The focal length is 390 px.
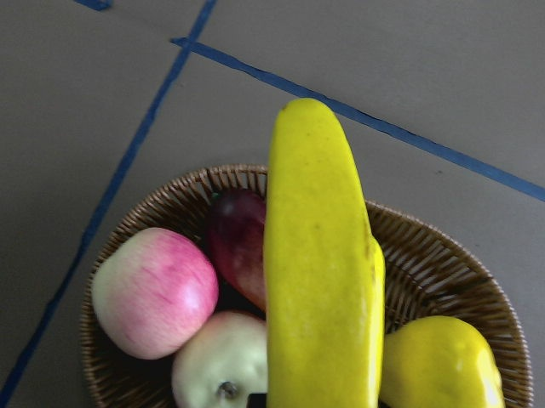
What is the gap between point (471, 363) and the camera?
235mm

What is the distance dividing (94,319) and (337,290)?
246 mm

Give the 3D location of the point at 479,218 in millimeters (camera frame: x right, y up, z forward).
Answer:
(166, -13, 318)

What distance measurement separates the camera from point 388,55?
34.2 centimetres

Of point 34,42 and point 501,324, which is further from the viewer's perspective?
point 34,42

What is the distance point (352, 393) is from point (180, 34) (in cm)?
34.8

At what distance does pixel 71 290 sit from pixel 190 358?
5.98 inches

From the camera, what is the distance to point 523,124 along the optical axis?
32.6 centimetres

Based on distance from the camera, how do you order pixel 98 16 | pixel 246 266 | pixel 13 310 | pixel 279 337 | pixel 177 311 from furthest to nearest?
pixel 98 16 > pixel 13 310 > pixel 246 266 > pixel 177 311 > pixel 279 337

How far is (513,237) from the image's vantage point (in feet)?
1.032

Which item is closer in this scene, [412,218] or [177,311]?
[177,311]

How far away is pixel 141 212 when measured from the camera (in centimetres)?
29.4

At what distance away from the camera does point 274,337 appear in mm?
104

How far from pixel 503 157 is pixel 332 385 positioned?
0.300 m

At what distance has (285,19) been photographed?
1.159 ft

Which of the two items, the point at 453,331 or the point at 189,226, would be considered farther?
the point at 189,226

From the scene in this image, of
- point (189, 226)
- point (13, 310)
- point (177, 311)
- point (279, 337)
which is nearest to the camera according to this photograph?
point (279, 337)

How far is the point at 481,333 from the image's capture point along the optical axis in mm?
280

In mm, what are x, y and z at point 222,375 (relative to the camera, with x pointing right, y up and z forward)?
(-31, -104, 237)

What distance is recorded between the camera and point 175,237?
0.263m

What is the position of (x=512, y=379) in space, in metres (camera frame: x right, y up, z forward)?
(0.161, -0.120, 0.265)

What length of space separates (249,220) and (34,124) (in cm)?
23.5
